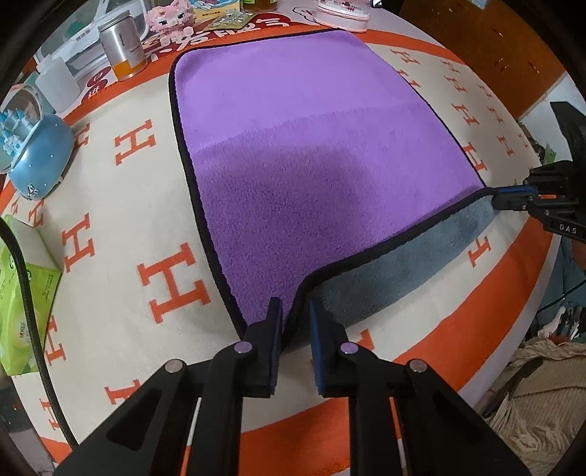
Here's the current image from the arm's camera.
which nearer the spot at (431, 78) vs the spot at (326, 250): the spot at (326, 250)
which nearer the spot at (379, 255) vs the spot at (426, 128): the spot at (379, 255)
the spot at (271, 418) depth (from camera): 12.3 cm
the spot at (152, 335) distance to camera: 12.8 cm
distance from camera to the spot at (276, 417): 12.4 cm
